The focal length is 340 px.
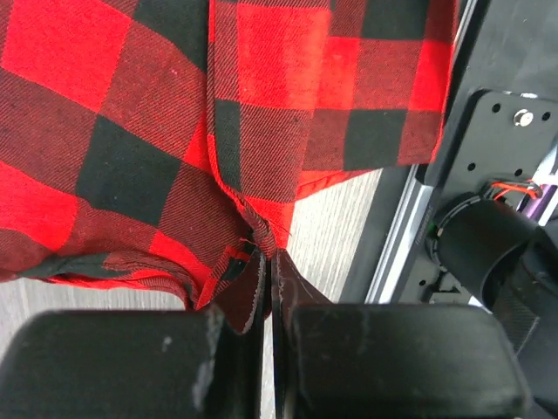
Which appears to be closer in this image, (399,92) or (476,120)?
(399,92)

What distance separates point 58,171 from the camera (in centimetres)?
17.8

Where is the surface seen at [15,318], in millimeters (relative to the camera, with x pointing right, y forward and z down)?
(-186, 238, 75)

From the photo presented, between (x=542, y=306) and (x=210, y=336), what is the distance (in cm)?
17.2

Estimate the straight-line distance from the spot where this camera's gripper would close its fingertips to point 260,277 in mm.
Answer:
41

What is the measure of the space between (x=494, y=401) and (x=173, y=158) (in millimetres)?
176

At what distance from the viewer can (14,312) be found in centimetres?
23.6

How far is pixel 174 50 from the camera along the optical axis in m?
0.164

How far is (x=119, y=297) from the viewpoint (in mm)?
244

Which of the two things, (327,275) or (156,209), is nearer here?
(156,209)

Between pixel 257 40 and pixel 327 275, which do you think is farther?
pixel 327 275

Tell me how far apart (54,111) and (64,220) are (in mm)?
60

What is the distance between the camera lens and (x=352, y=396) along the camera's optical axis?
0.095 feet

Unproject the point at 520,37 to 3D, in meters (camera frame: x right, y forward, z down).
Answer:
(0.146, 0.204, -0.105)

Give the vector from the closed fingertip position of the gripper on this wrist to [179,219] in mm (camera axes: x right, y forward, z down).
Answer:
(-54, 44, -14)

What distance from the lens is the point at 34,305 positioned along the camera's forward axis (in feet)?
0.775

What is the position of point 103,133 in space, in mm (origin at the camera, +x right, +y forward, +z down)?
(-91, 175, -40)

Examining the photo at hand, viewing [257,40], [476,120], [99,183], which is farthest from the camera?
[476,120]

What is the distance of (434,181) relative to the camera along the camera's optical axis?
0.246 m

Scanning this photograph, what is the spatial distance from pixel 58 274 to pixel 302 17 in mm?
198

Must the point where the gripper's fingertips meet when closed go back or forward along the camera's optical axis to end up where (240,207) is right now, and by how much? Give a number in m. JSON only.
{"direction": "forward", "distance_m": 0.021}

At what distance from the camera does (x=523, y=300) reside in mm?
158

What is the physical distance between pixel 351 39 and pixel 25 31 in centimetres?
15.7

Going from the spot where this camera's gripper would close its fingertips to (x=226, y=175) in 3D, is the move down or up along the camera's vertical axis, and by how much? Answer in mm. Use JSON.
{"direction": "up", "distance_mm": 36}

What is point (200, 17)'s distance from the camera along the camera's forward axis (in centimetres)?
15.8

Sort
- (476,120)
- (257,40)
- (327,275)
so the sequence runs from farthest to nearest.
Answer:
1. (327,275)
2. (476,120)
3. (257,40)

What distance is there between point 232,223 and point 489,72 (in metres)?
0.185
